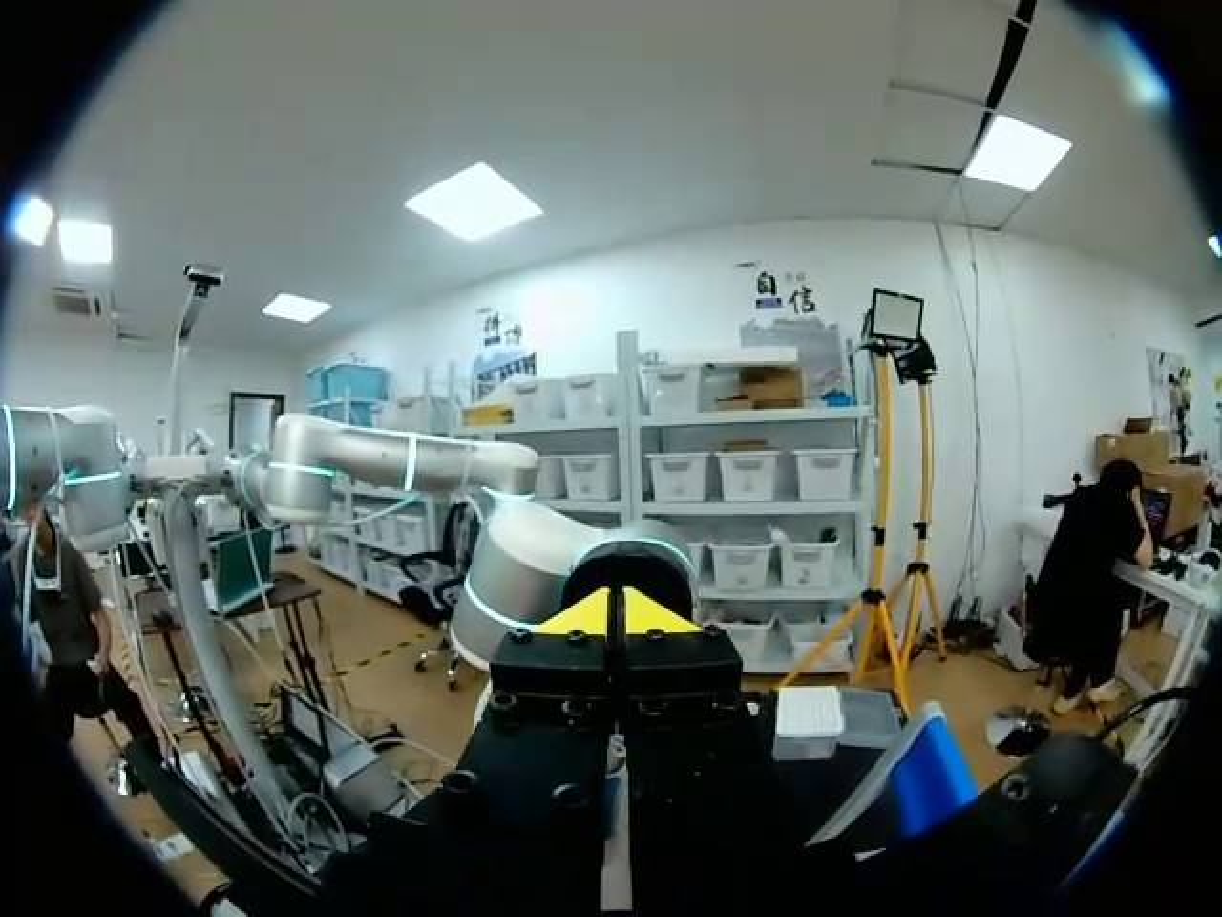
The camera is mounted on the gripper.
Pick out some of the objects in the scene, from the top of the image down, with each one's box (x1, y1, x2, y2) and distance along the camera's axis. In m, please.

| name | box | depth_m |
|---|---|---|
| yellow tripod | [779, 352, 909, 713] | 1.392 |
| blue storage bin | [325, 363, 388, 401] | 3.007 |
| white storage bin | [643, 365, 701, 416] | 1.878 |
| cardboard box | [739, 367, 804, 403] | 1.905 |
| white storage bin | [563, 374, 619, 420] | 2.067 |
| white storage bin | [510, 378, 563, 422] | 2.159 |
| yellow tripod | [890, 380, 947, 682] | 1.445 |
| white storage bin | [794, 449, 857, 501] | 1.617 |
| white storage bin | [716, 451, 779, 502] | 1.735 |
| white storage bin | [645, 453, 710, 502] | 1.863 |
| white storage bin | [561, 455, 619, 501] | 2.033 |
| white storage bin | [535, 457, 565, 499] | 2.135 |
| black office chair | [399, 499, 483, 692] | 2.346 |
| white storage bin | [388, 514, 428, 554] | 2.557 |
| white storage bin | [779, 539, 838, 588] | 1.642 |
| white storage bin | [708, 544, 771, 592] | 1.704 |
| white storage bin | [718, 613, 775, 663] | 1.743 |
| white storage bin | [792, 636, 853, 672] | 1.586 |

